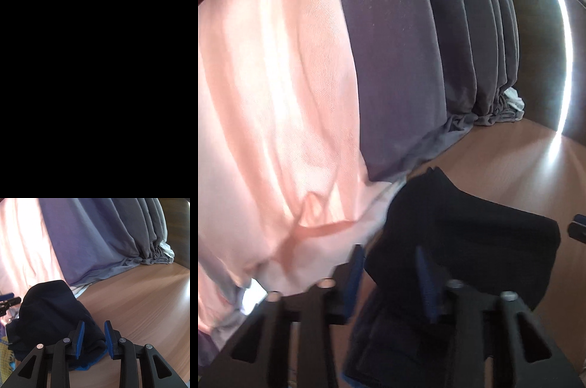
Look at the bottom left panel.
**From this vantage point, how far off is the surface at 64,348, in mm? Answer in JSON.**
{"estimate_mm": 60}

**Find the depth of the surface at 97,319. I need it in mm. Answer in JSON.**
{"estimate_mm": 327}

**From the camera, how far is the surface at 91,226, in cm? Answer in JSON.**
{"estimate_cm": 30.8}

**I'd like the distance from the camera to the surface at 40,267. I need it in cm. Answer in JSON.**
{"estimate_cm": 30.7}

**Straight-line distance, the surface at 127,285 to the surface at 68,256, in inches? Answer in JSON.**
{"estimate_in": 12.7}

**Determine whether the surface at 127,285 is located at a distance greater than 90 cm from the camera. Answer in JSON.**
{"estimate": false}

